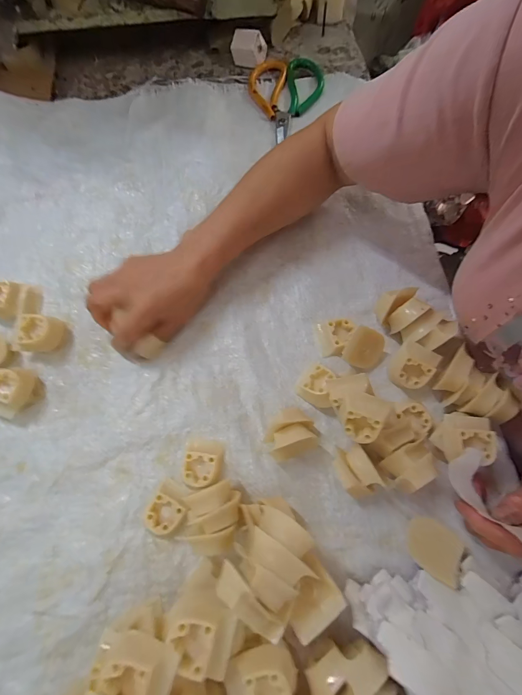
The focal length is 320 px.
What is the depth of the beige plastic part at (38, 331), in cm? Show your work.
Endpoints: (14, 333), (69, 333)
Actual size ≈ 5.8 cm
Size in the image = 69 − 14 = 55 px
Depth = focal length × actual size ÷ size in the image = 320 × 5.8 ÷ 55 = 33.7 cm
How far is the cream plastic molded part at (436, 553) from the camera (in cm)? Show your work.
Endpoints: (408, 528), (460, 571)
Actual size ≈ 5.9 cm
Size in the image = √((460 − 408)² + (571 − 528)²) = 67 px
Depth = focal length × actual size ÷ size in the image = 320 × 5.9 ÷ 67 = 28.2 cm
